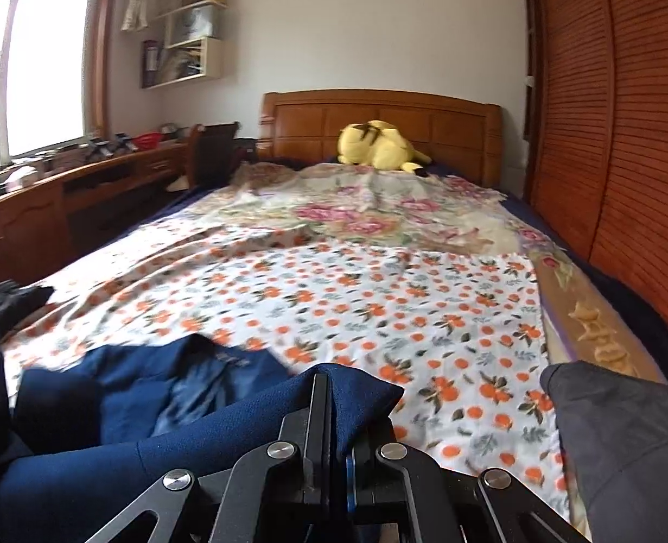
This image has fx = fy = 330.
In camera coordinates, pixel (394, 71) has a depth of 69.7 inches.
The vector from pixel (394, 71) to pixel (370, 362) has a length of 75.6 inches.
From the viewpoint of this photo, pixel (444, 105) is 68.9 inches away.
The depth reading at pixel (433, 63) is 66.8 inches.
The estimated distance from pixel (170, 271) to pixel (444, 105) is 69.6 inches.
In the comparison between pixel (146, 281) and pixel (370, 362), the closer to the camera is pixel (370, 362).
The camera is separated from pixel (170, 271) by 28.3 inches.
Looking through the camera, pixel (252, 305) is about 23.8 inches away.
